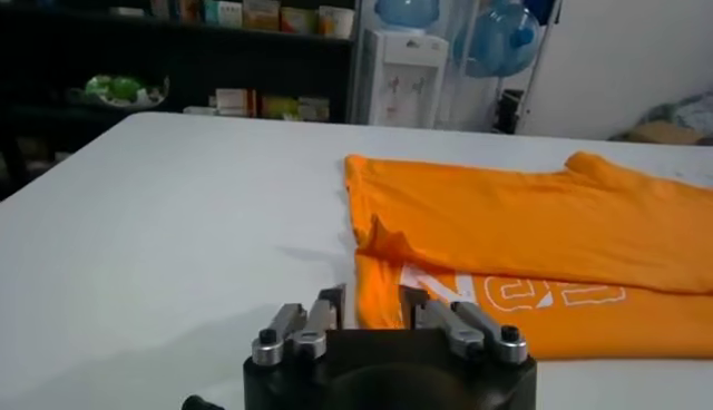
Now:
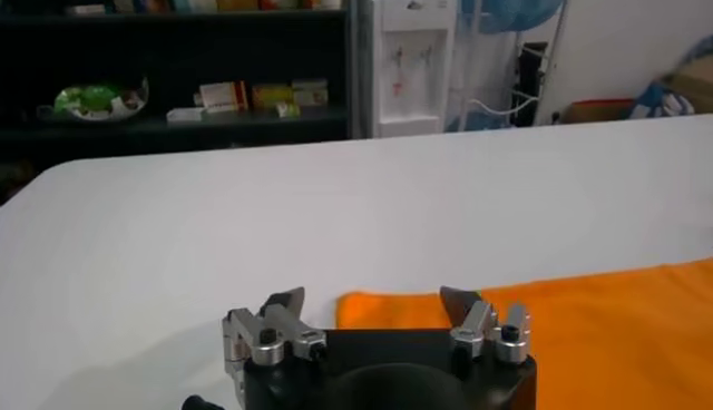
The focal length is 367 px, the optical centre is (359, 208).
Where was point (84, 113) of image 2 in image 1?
[109, 99]
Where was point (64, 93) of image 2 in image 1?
[94, 79]
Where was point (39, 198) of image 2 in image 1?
[131, 131]
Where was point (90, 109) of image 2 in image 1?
[115, 97]
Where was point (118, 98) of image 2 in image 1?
[143, 90]
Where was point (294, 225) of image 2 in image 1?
[311, 162]
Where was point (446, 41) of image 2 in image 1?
[436, 78]
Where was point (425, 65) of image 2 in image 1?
[416, 95]
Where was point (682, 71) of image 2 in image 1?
[637, 130]
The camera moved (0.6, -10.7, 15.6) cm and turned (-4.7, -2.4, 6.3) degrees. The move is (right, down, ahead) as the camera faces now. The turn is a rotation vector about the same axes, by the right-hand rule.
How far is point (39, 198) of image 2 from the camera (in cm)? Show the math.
In image 1: (131, 131)
Lens distortion: small
Without the rotation = (131, 131) rotated by (4.7, 2.4, -6.3) degrees = (139, 126)
Disparity in x = 139 - 39 = 100 px
Pixels from centre = 139 - 359 = -220 px
Depth = (focal length * move right - pixels from centre * move ahead) / disparity = (367 * 0.6 - (-220) * 15.6) / 100 = (220.2 - (-3432)) / 100 = 3652.2 / 100 = 36.5 cm
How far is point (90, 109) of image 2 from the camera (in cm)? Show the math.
In image 1: (115, 97)
Lens distortion: small
Without the rotation = (115, 97) rotated by (4.7, 2.4, -6.3) degrees = (119, 94)
Disparity in x = 119 - 90 = 29 px
Pixels from centre = 119 - 359 = -240 px
Depth = (focal length * move right - pixels from centre * move ahead) / disparity = (367 * 0.6 - (-240) * 15.6) / 29 = (220.2 - (-3744)) / 29 = 3964.2 / 29 = 136.7 cm
